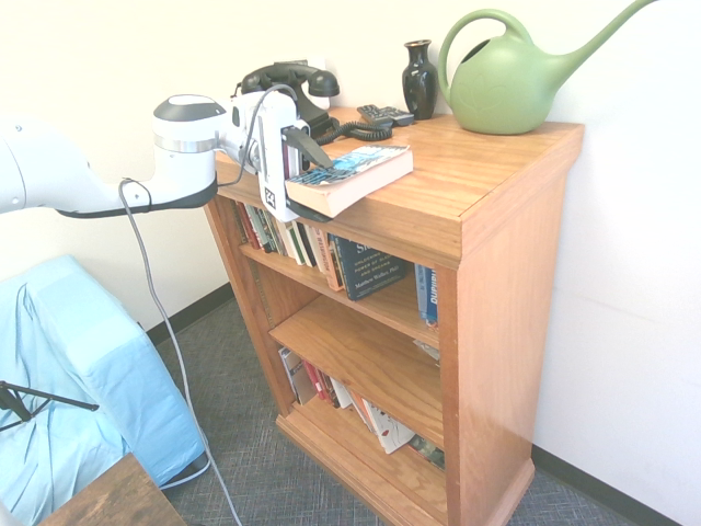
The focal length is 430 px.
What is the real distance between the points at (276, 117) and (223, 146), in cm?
15.2
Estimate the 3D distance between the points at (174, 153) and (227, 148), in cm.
8.1
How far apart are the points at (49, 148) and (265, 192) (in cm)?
30.0
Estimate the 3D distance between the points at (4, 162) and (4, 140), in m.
0.029
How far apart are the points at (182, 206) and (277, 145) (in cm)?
21.0
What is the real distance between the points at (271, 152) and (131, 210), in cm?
22.6
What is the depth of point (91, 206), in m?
0.588
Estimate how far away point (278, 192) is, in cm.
67.9
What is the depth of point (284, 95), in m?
0.608
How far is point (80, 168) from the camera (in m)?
0.543
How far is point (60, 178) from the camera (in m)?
0.524
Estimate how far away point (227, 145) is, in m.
0.698
